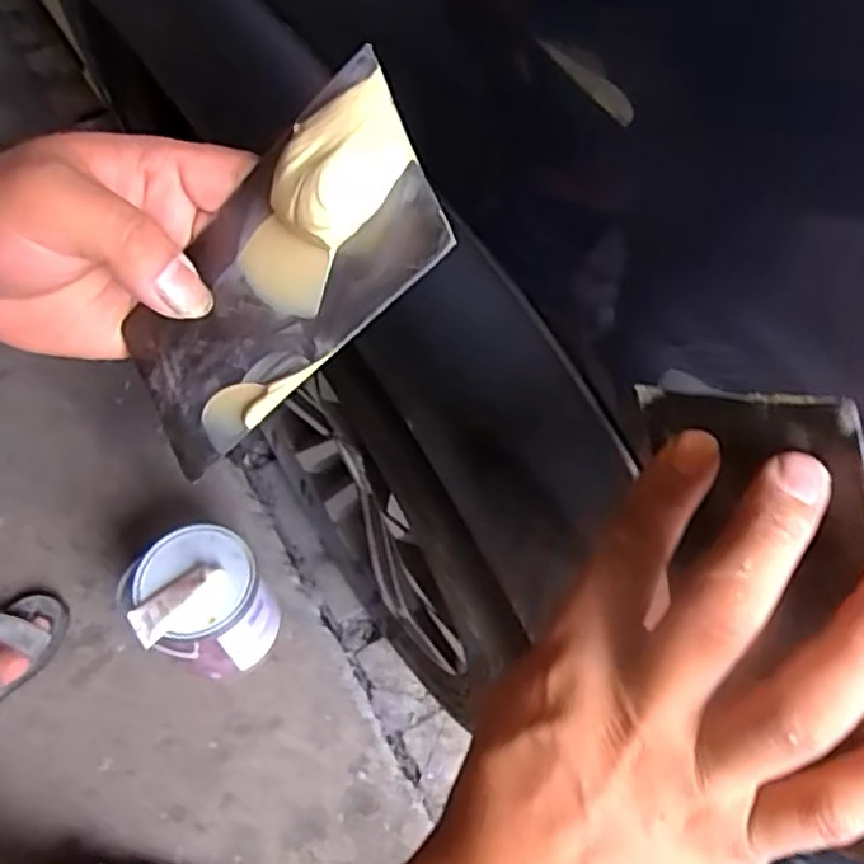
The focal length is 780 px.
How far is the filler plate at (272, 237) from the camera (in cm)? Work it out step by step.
Edges: (369, 45), (190, 479)
Physical size ≈ 15.3 cm
Apparent size = √((369 - 190)² + (479 - 45)²) = 469 px
Depth = focal length × physical size / apparent size = 780 × 15.3 / 469 = 25.4 cm
